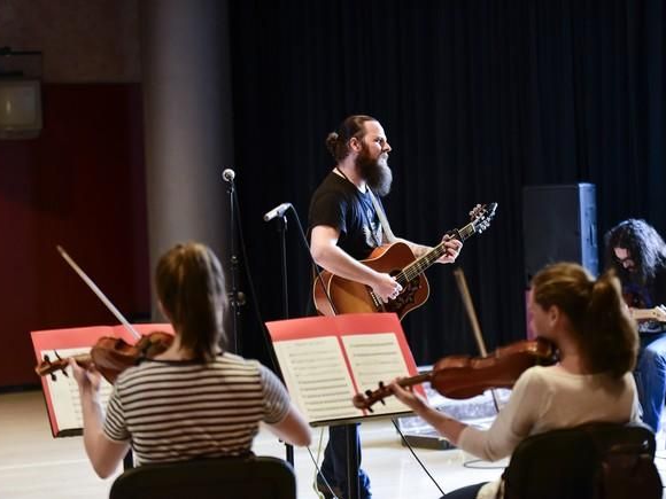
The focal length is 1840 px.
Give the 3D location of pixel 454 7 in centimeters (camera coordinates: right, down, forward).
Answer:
(85, -169, 1285)

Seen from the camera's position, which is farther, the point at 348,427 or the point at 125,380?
the point at 348,427

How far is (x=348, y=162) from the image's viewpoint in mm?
7553

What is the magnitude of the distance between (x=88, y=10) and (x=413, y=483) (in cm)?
688

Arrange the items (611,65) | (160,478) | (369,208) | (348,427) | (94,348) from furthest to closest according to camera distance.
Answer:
(611,65), (369,208), (348,427), (94,348), (160,478)

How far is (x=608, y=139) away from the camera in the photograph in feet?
40.1

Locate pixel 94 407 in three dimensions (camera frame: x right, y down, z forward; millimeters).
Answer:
(-583, 388, 4501)

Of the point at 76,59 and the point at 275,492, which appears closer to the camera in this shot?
the point at 275,492

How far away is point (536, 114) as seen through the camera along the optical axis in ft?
40.8

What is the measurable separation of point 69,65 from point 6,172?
0.97m

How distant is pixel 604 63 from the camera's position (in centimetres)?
1214

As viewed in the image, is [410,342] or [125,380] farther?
[410,342]

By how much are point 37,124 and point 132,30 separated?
4.28 ft

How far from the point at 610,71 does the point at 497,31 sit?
928mm

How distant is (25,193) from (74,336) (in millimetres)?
8501

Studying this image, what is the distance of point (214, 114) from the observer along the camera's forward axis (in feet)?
42.9

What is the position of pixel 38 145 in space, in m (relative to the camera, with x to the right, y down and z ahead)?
(-2.25, -0.80, 14.09)

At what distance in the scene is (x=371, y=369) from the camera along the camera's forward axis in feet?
18.0

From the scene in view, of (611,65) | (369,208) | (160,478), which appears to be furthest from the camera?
(611,65)

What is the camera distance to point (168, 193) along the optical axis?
42.4 ft

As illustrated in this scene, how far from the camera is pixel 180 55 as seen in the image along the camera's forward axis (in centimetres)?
1290

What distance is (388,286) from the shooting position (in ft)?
23.4

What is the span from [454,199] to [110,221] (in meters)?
2.94
